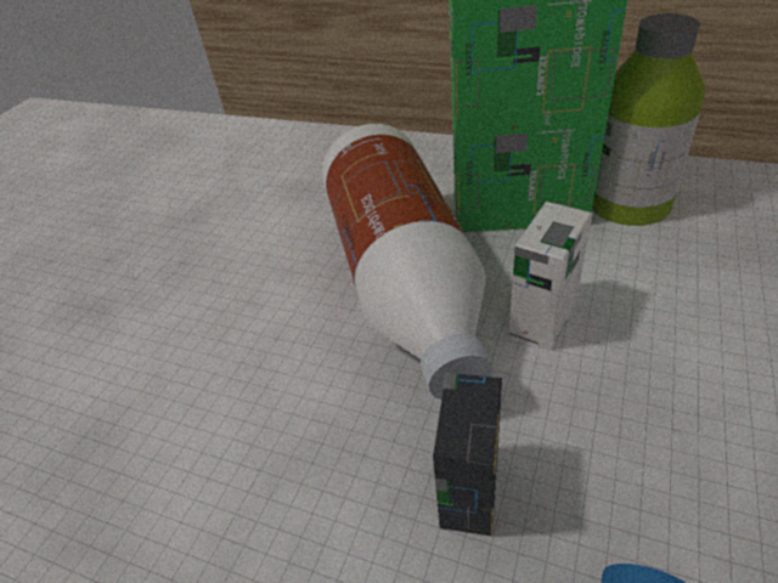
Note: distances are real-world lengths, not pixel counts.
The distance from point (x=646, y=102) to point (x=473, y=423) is 21.8 centimetres.
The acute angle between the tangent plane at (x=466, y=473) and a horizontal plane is 90 deg.
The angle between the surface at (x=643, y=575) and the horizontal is 17 deg.
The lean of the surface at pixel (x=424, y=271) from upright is 61 deg.
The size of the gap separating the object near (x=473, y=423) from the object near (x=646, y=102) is 19.1 centimetres.
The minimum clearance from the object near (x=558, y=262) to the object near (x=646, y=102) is 8.1 centimetres.
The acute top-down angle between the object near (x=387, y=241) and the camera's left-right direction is 76 deg.
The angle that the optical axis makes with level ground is 43 deg.
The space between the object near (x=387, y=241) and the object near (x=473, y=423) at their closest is 1.4 centimetres.
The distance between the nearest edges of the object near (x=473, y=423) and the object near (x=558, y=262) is 7.1 centimetres.
